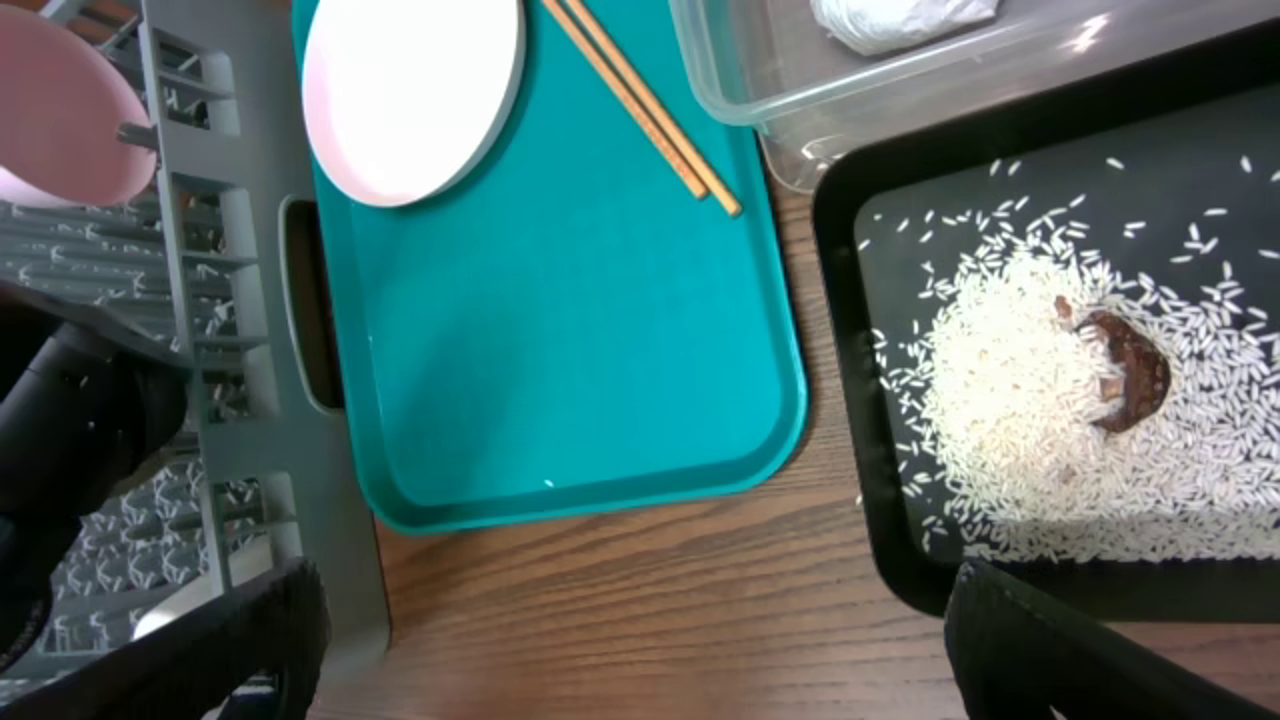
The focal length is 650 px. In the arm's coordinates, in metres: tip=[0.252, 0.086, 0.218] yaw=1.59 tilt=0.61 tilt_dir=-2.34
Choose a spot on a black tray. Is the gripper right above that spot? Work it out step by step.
Black tray: at (879, 523)
Where the gripper would land: (851, 435)
Error right in the picture ≈ 0.011 m
Error up in the picture ≈ -0.038 m
Picture right, in the arm's axes = (cos(yaw), sin(yaw)) = (cos(1.59), sin(1.59)) = (-0.019, 1.000)
Picture up, in the arm's axes = (-sin(yaw), cos(yaw)) = (-1.000, -0.019)
Move = error right · picture right + error up · picture up = 0.011 · (-0.019, 1.000) + (-0.038) · (-1.000, -0.019) = (0.038, 0.012) m
New position = tip + move = (0.252, 0.086) + (0.038, 0.012) = (0.290, 0.098) m
Distance to move = √(0.038² + 0.012²) = 0.040 m
Lined up (within 0.02 m)? 0.040 ≥ 0.02, so no
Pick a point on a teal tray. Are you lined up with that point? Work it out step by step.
Teal tray: at (581, 343)
Where the gripper would land: (851, 435)
Error right in the picture ≈ -0.149 m
Error up in the picture ≈ 0.040 m
Picture right, in the arm's axes = (cos(yaw), sin(yaw)) = (cos(1.59), sin(1.59)) = (-0.019, 1.000)
Picture up, in the arm's axes = (-sin(yaw), cos(yaw)) = (-1.000, -0.019)
Move = error right · picture right + error up · picture up = -0.149 · (-0.019, 1.000) + 0.040 · (-1.000, -0.019) = (-0.037, -0.150) m
New position = tip + move = (0.252, 0.086) + (-0.037, -0.150) = (0.215, -0.064) m
Distance to move = √((-0.037)² + (-0.150)²) = 0.154 m
Lined up (within 0.02 m)? 0.154 ≥ 0.02, so no
